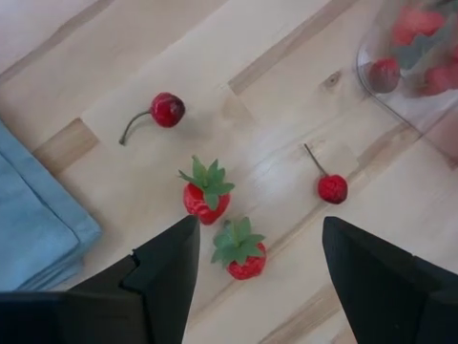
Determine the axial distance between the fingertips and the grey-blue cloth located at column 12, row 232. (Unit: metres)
0.077
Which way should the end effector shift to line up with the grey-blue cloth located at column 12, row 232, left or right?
left
